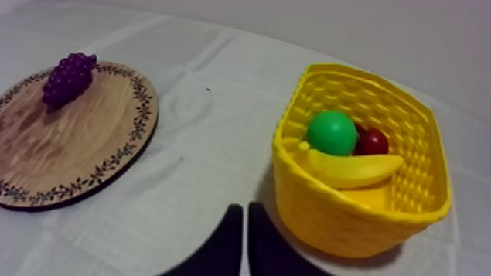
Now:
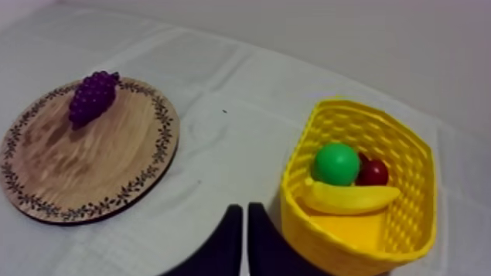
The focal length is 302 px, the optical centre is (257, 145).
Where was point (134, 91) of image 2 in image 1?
[112, 73]
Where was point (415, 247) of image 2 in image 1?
[430, 210]
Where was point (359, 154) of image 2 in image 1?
[355, 124]
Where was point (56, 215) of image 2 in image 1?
[23, 199]
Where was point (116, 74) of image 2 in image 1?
[93, 57]
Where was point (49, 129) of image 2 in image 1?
[22, 114]
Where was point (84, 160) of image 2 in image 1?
[57, 142]
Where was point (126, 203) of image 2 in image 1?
[100, 183]
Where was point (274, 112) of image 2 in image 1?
[261, 89]
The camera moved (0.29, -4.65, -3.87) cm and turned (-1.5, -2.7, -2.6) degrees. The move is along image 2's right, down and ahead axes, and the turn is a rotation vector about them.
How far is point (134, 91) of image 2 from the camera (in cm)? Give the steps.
Same point in image 1: (112, 73)
Lens distortion: too large to triangulate
Estimated depth ≈ 49.6 cm
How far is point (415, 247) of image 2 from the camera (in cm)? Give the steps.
Same point in image 1: (430, 210)
Lens distortion: too large to triangulate
Estimated depth ≈ 29.5 cm
